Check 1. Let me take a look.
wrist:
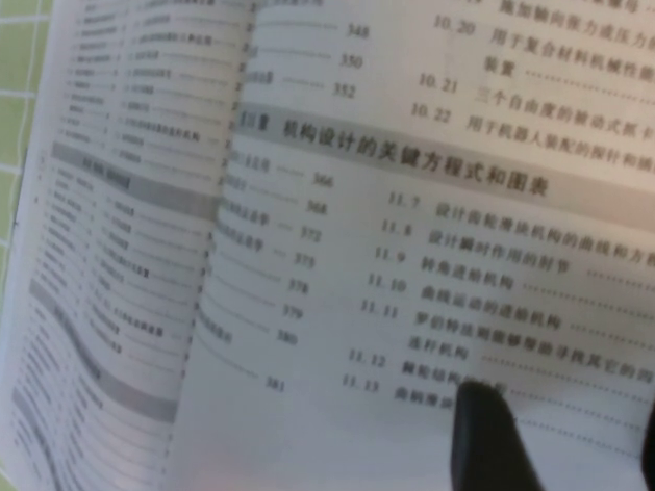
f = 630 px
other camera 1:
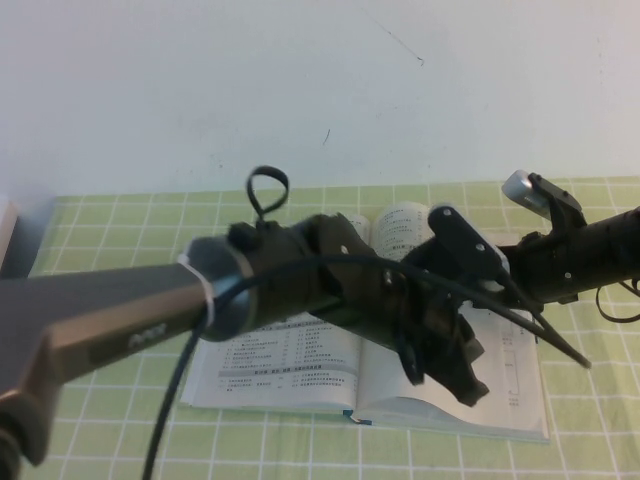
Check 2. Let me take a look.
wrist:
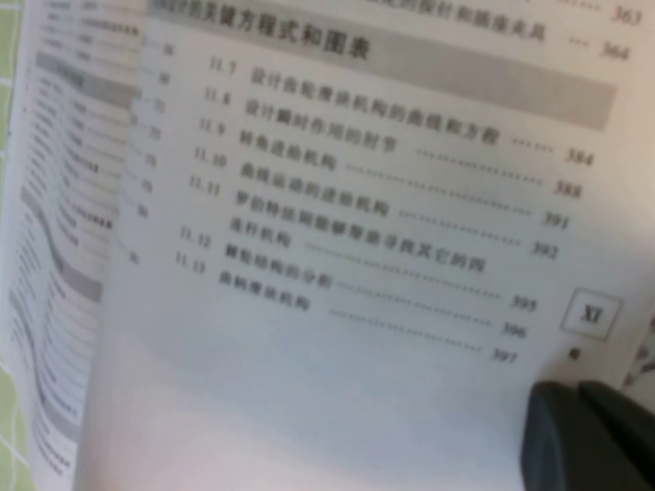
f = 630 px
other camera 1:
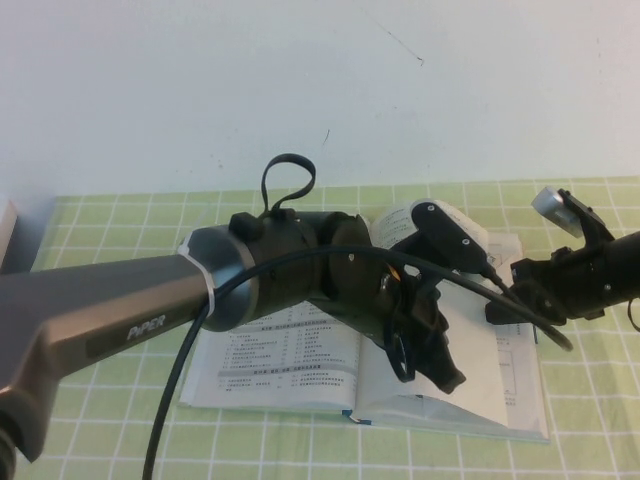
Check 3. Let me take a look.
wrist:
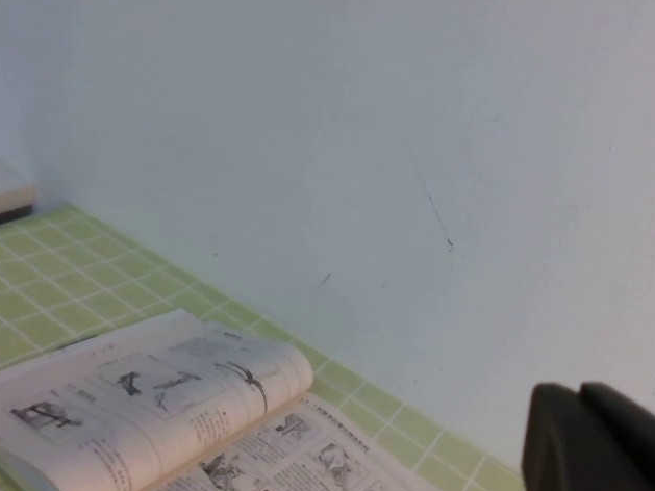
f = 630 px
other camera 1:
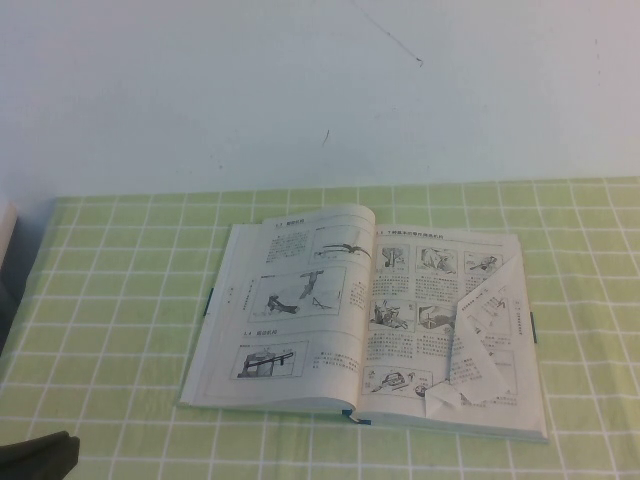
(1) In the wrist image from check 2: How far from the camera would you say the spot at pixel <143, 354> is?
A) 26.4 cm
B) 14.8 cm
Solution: B
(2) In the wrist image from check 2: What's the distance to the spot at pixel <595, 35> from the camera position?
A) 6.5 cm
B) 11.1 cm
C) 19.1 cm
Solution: B
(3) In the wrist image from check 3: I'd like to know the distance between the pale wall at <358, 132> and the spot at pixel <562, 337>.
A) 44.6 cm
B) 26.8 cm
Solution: B
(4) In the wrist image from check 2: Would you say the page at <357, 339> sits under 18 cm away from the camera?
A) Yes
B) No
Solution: A
